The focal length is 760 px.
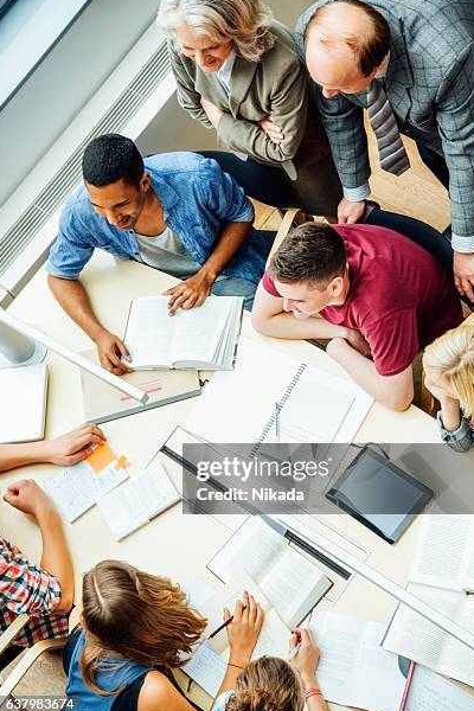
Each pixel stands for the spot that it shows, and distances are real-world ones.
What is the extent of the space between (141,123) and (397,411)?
1590 mm

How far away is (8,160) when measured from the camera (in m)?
2.87

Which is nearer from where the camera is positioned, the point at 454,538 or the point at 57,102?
the point at 454,538

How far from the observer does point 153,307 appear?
2409 millimetres

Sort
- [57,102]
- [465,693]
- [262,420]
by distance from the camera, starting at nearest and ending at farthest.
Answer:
[465,693]
[262,420]
[57,102]

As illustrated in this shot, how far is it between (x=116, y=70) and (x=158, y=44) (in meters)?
0.19

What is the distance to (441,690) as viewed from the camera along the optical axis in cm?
178

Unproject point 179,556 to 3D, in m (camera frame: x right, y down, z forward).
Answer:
(-0.16, 0.55, 2.06)

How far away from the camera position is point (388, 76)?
6.47ft

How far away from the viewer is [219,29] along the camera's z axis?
1.96m

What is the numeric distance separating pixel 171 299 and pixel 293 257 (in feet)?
1.65

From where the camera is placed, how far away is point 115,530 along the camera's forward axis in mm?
2108

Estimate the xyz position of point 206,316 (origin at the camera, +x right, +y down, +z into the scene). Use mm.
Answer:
(-94, -119, 2350)

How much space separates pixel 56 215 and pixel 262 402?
1.21 meters

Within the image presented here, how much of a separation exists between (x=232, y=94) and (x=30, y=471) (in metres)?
1.25

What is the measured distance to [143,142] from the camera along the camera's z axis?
3029 millimetres

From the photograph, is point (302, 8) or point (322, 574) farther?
point (302, 8)

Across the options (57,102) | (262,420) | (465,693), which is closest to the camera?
(465,693)

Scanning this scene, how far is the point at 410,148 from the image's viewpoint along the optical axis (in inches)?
131

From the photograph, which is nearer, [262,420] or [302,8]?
[262,420]

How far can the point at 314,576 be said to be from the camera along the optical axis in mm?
1970

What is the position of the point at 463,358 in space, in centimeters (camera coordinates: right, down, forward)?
(56, 1, 186)

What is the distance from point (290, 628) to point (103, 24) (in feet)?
7.58
